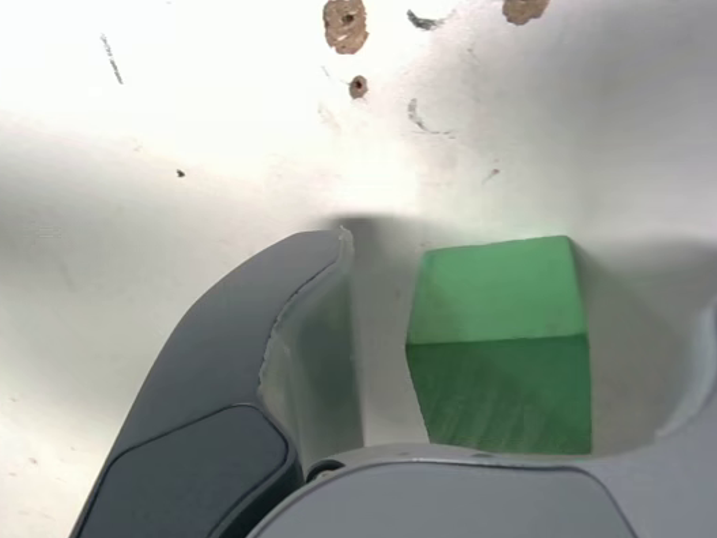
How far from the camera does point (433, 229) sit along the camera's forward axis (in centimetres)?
14.9

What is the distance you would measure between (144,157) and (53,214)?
0.046m

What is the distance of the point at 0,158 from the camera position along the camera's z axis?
16.6 cm

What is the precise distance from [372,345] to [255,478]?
0.115m

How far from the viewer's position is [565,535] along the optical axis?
0.168ft

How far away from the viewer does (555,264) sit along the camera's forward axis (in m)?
0.130

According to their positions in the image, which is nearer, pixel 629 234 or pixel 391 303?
pixel 629 234

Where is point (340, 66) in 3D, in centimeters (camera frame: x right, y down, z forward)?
(-0.4, -4.9, 12.9)

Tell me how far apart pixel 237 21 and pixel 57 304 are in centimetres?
13.3

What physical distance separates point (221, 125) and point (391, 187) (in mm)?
49

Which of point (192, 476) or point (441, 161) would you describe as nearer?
point (192, 476)

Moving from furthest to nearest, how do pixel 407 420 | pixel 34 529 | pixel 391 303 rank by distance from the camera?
pixel 34 529
pixel 407 420
pixel 391 303

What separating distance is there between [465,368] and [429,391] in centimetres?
1.1

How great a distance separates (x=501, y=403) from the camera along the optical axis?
0.118 meters

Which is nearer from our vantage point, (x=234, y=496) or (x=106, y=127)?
(x=234, y=496)

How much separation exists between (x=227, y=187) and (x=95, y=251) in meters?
0.061

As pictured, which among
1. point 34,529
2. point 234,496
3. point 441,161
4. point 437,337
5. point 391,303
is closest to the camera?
point 234,496

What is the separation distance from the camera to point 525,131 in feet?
0.424

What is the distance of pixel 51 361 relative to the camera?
8.72 inches

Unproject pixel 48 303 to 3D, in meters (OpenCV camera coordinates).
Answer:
(-0.120, 0.013, 0.201)

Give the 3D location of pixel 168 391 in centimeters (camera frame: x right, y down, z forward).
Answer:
(-2.9, 1.9, 7.9)

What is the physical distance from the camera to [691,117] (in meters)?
0.121

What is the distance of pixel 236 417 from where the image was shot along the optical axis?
73mm
